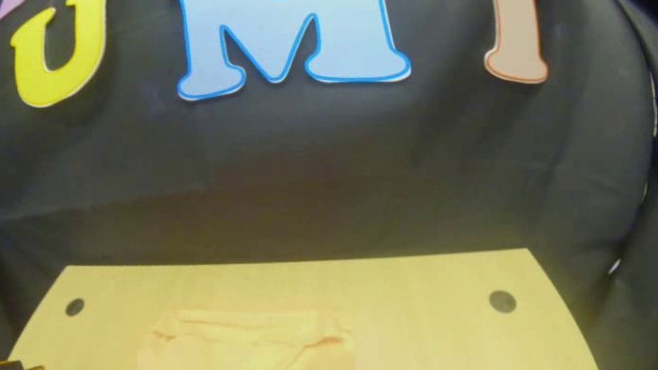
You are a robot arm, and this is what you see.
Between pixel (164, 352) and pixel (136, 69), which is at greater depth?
Pixel (136, 69) is deeper.
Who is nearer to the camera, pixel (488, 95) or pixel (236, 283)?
Pretty sure it's pixel (488, 95).
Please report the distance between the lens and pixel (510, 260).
Roughly 609 millimeters from the viewpoint.
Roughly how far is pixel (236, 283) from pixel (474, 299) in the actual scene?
roughly 499 millimeters
